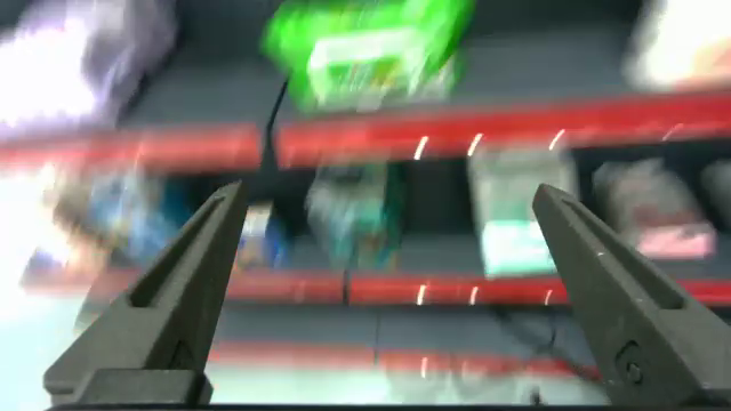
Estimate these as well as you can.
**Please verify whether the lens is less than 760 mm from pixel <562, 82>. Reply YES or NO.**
YES.

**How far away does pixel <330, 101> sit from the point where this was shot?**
That's 44.2 cm.

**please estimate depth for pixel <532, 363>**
Somewhere near 95.8 cm.

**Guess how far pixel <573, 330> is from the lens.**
Maybe 97.6 cm.

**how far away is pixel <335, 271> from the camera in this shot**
77.1 cm or so.

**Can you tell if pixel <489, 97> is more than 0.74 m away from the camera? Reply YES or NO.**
NO.

